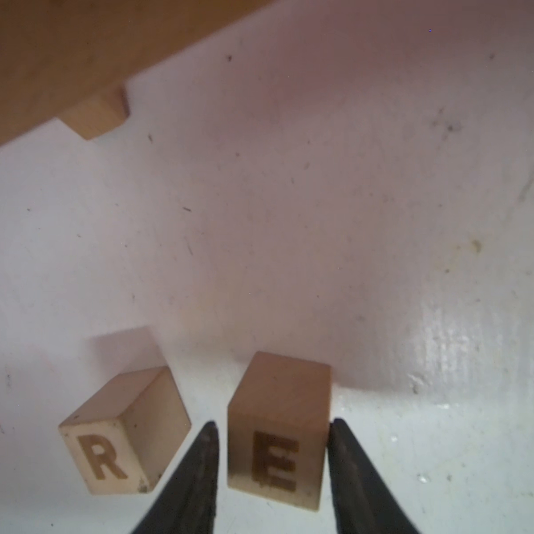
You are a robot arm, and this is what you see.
| sideways and up-down TCP shift to the small light-wood cube at pixel (278, 414) | left 1 mm and up 13 mm |
